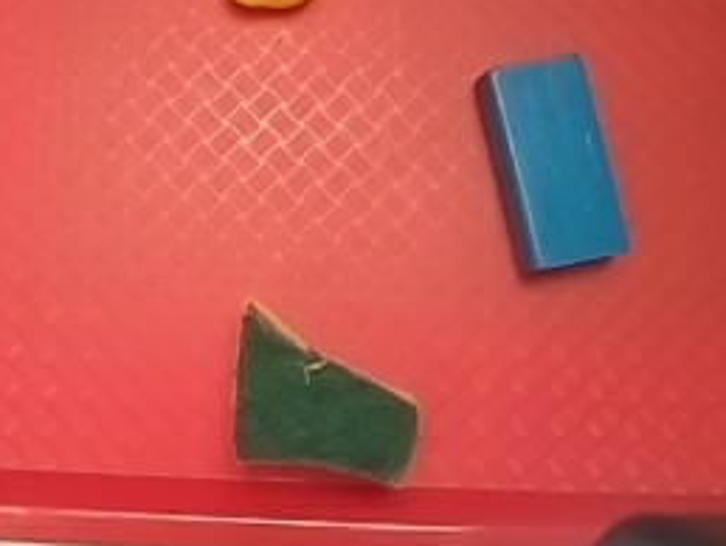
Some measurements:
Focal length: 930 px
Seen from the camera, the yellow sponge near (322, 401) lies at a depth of 24.8cm.
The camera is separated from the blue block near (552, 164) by 27.9cm.
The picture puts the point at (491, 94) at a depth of 28.0cm.
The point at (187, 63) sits 28.1cm from the camera.
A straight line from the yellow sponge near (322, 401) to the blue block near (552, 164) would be 9.7cm long.
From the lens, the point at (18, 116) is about 27.2cm away.
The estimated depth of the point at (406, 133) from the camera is 28.7cm.
